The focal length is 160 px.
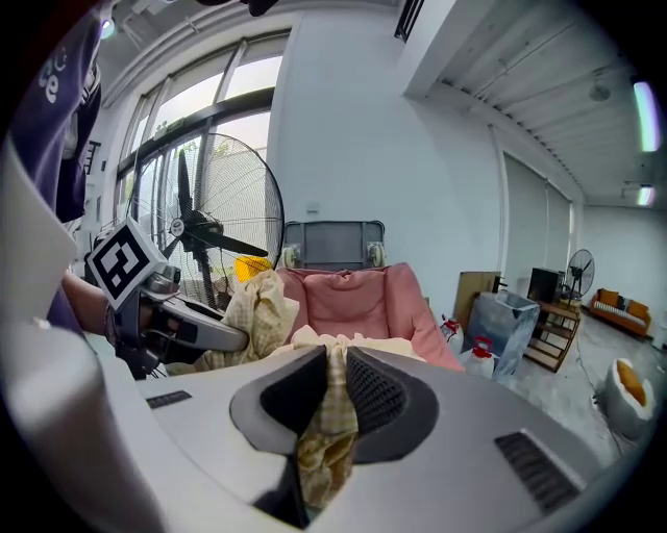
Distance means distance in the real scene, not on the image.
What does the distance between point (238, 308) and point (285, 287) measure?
48.0 cm

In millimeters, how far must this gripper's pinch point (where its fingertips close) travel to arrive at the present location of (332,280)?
592

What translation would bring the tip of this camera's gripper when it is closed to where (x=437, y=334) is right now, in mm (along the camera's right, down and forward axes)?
(387, 205, 405)

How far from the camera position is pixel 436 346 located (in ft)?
1.58

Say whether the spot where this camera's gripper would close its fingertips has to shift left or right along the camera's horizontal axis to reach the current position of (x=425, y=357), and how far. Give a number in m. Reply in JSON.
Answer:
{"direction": "right", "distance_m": 0.323}

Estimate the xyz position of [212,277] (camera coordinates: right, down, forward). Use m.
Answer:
(-0.590, 0.050, 0.631)

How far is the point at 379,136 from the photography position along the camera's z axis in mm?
1091

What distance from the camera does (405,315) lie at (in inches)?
24.44

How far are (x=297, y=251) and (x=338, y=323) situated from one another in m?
0.55

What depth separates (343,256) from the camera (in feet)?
3.44

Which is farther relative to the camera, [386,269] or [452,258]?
[452,258]

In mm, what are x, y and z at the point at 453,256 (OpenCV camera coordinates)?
(1123, -99, 1309)

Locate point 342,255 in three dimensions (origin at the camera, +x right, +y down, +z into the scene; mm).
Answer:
(37, -76, 1049)

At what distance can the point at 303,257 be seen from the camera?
103.6cm

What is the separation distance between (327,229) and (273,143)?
897 millimetres

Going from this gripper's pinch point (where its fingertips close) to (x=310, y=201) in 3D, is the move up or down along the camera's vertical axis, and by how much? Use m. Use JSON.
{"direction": "up", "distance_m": 0.562}

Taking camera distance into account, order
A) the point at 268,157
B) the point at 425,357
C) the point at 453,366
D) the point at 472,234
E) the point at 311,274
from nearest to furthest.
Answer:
the point at 453,366 < the point at 425,357 < the point at 311,274 < the point at 268,157 < the point at 472,234

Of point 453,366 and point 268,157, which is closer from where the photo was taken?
point 453,366

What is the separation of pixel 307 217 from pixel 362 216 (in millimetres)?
426

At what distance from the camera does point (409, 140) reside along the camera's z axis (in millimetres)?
1105

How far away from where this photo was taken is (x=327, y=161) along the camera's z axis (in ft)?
3.64

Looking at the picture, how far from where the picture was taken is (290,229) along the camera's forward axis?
3.370 feet

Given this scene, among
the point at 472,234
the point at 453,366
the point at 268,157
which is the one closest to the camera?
the point at 453,366

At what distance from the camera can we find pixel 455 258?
131.4 cm

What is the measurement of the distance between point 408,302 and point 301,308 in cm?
45.7

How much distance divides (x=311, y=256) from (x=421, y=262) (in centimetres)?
96.0
